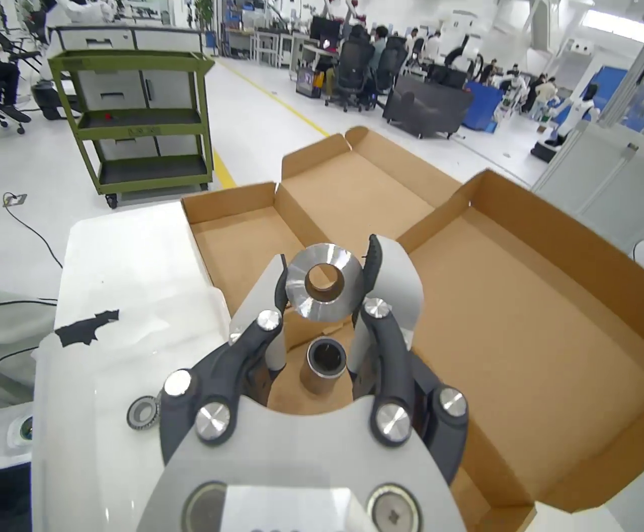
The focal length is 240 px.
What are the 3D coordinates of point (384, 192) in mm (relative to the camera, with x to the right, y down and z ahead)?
(141, -128, 487)

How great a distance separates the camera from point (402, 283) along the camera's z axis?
0.314 feet

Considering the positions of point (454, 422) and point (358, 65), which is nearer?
point (454, 422)

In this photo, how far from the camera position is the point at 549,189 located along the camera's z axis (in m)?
2.010

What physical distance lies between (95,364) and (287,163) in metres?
0.482

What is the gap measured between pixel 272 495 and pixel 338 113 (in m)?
3.712

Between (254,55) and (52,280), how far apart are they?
5.344 metres

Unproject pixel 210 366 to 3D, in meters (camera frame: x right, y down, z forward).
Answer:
(-0.033, 0.035, 0.075)

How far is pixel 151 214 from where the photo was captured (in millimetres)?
525

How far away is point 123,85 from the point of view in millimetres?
1214

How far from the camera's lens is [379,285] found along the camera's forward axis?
96mm

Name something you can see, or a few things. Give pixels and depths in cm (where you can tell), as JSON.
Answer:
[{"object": "dark cylinder", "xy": [326, 370], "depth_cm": 29.2}, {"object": "bright steel bushing", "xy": [324, 288]}]

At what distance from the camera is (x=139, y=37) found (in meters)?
1.112

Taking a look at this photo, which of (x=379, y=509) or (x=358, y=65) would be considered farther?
(x=358, y=65)

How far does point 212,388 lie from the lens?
65 millimetres

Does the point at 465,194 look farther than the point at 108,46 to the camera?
No

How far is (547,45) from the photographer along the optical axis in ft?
13.119

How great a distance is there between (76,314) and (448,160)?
318.8 cm
